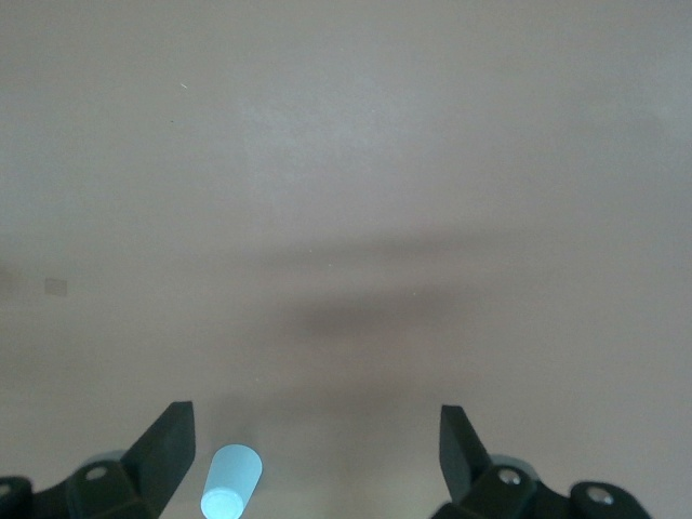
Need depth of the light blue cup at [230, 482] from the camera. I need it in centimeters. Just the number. 54.9
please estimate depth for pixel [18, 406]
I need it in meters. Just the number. 0.603
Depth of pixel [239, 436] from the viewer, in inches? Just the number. 24.4
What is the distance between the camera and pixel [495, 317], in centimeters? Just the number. 58.9
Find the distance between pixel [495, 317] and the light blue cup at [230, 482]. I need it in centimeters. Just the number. 42.4
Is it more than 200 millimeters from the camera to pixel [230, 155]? yes
